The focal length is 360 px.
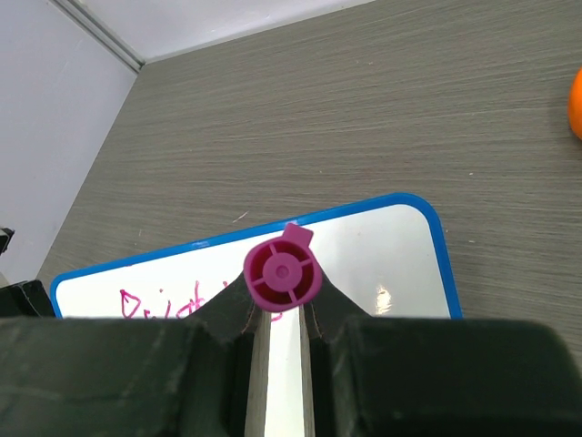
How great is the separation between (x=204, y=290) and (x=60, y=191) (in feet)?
1.98

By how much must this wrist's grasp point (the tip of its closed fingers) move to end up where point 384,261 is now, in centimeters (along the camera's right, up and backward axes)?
(5.2, -0.6, -4.4)

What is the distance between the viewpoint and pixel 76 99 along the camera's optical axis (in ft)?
2.30

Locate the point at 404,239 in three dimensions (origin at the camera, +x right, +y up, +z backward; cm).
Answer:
(5.9, -1.2, -18.8)

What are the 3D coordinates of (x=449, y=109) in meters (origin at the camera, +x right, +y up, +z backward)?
(0.155, 0.106, -0.348)

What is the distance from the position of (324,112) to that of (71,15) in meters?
0.59

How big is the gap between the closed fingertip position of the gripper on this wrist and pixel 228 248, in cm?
8.6

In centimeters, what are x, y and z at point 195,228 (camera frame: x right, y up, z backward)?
(-12.6, -1.4, -46.0)

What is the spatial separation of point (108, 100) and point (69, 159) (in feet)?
0.51

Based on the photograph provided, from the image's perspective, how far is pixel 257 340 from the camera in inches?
2.84

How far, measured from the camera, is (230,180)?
0.46 metres

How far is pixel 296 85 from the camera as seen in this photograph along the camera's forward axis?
477mm

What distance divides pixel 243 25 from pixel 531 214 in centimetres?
54.6

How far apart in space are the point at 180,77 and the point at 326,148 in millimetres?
388

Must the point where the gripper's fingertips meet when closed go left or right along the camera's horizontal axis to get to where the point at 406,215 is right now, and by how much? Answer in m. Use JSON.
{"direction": "right", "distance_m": 0.062}

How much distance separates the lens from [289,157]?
0.43 metres

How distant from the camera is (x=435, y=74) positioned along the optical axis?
374 mm

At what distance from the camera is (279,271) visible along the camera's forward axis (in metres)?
0.08

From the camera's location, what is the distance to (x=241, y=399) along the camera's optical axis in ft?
0.20

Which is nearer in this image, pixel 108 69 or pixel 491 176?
pixel 491 176

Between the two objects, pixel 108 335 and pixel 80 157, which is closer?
pixel 108 335

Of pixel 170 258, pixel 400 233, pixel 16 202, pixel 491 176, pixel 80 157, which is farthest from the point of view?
pixel 80 157

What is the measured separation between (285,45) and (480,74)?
289mm

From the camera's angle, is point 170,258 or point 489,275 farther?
point 489,275

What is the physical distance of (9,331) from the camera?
33 millimetres

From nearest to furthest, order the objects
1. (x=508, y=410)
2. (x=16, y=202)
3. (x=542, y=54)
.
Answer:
(x=508, y=410), (x=542, y=54), (x=16, y=202)

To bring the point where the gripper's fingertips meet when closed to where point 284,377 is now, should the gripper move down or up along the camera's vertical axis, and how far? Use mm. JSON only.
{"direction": "down", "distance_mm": 85}
